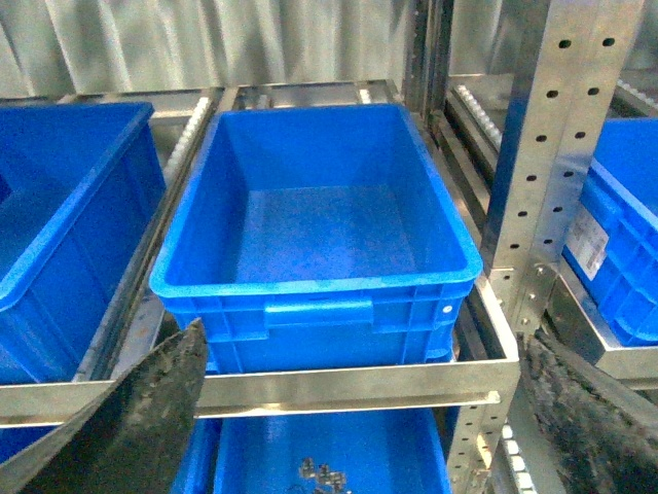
**Question:** Please determine whether the point at 140,236 is closer to the camera than the box located at 411,314. Reply YES or NO.
**Answer:** NO

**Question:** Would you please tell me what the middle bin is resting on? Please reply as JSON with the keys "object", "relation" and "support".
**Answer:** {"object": "middle bin", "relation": "on", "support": "metal shelf rack"}

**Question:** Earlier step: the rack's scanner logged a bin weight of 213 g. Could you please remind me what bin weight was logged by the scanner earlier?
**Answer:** The scanner logged a bin weight of 213 g.

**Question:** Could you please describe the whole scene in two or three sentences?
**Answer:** Several blue plastic bins sit on a metal rack, with an empty one in the middle and others to its left and right. Another blue bin below holds a small metallic-looking item, and a pale curtain hangs in the background. Dark, blurry gripper fingers reach in from both lower sides of the view.

**Question:** Which is farther from the spot the photo was taken from, the point at 22,77 or the point at 292,375?
**Answer:** point at 22,77

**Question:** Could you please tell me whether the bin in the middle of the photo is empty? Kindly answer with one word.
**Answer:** Yes

